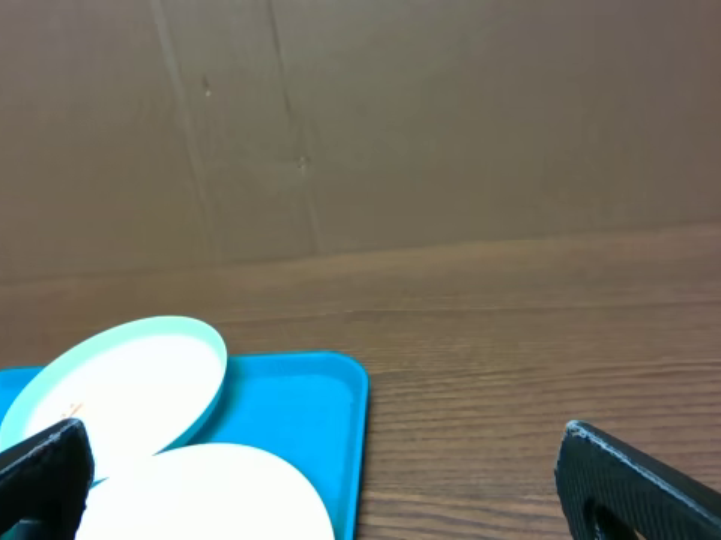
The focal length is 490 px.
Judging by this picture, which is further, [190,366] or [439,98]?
[439,98]

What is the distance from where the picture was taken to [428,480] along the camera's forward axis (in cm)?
31.0

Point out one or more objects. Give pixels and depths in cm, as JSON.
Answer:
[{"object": "blue plate", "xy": [123, 381], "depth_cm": 43.1}]

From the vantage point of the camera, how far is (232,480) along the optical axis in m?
0.303

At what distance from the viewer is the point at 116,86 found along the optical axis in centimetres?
59.7

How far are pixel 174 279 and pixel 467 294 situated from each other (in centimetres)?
39.5

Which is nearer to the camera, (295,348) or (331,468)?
(331,468)

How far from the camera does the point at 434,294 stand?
20.40 inches

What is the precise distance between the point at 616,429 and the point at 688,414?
0.048 m

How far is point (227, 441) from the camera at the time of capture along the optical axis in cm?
36.0

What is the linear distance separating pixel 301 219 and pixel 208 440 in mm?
347

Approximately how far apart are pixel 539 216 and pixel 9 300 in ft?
2.451

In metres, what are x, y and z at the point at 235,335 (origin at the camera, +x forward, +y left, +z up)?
(0.501, 0.131, -0.068)

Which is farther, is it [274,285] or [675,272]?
[274,285]

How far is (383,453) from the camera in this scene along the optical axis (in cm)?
33.4

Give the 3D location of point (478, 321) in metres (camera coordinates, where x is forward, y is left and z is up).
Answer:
(0.463, -0.108, -0.048)

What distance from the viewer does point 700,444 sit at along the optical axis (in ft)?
1.016

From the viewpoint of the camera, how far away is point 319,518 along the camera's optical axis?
0.266 metres
